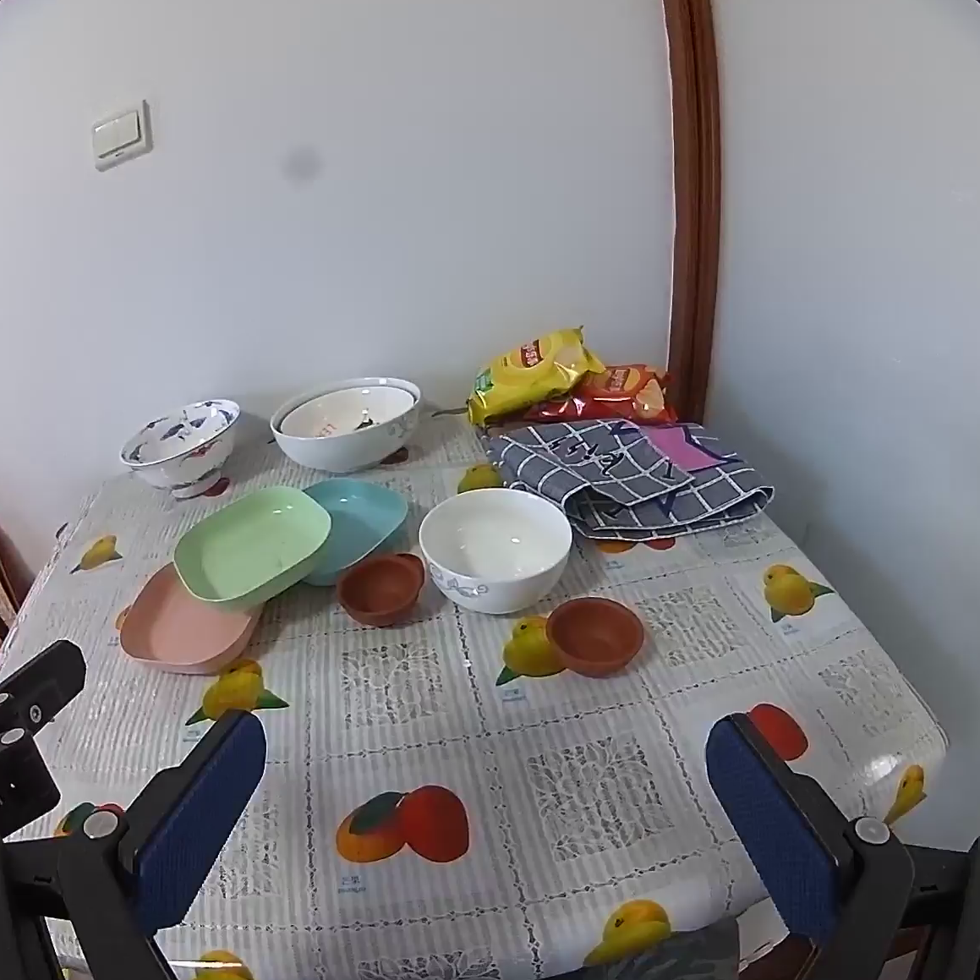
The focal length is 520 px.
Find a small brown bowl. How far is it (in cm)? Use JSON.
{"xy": [595, 637], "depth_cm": 39.0}
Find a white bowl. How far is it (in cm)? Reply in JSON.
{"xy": [497, 545], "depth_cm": 46.1}
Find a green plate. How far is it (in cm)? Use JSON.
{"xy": [262, 542], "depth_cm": 45.8}
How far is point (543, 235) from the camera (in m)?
0.63
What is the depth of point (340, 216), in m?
0.56
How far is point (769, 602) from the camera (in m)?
0.42
